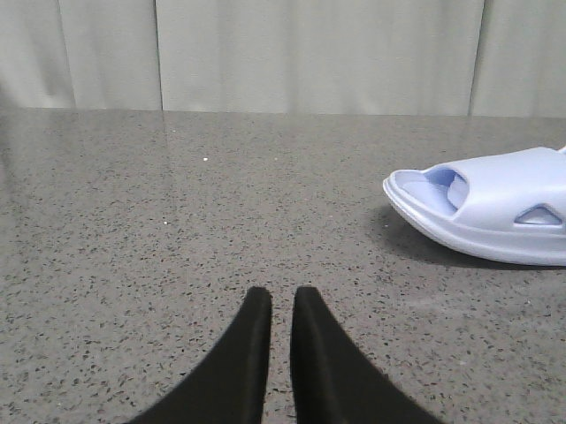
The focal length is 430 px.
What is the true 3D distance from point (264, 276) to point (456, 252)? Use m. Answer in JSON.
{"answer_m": 0.134}

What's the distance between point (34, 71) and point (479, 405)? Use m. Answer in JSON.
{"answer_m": 0.646}

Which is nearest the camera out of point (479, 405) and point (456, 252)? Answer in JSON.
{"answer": "point (479, 405)"}

